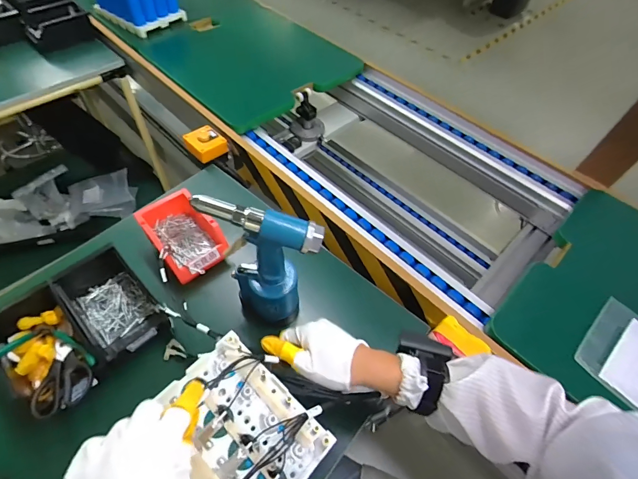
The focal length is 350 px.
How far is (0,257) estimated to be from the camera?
5.032 ft

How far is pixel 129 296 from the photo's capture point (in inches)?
25.03

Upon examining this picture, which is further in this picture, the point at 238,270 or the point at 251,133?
the point at 251,133

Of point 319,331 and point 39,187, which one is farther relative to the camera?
point 39,187

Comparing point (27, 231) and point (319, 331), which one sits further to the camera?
point (27, 231)

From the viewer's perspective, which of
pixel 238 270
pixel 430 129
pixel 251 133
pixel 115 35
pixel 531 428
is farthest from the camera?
pixel 115 35

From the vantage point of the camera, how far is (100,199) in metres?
1.524

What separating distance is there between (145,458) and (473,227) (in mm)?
1238

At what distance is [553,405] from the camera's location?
0.381 m

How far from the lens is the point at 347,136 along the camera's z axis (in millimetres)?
1984

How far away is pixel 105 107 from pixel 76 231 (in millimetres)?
837

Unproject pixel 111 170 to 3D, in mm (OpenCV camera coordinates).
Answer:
(-1056, -354, 1770)

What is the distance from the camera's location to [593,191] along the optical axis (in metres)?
0.875

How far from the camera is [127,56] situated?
1171 millimetres

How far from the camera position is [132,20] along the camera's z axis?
3.692 ft

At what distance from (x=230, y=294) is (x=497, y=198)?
0.802 metres

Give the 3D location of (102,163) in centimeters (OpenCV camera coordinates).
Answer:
(-107.8, -37.9, 173.8)

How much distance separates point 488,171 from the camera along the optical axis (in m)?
0.969

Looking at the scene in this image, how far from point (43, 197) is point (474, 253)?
1.729 m

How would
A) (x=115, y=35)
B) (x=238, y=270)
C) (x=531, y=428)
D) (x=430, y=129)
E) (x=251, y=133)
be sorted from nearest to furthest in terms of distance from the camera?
(x=531, y=428) < (x=238, y=270) < (x=251, y=133) < (x=430, y=129) < (x=115, y=35)

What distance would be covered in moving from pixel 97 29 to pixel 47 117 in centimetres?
59.1

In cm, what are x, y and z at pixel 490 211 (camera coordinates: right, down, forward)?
(54.7, -8.8, 111.7)

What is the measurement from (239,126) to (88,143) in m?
0.841
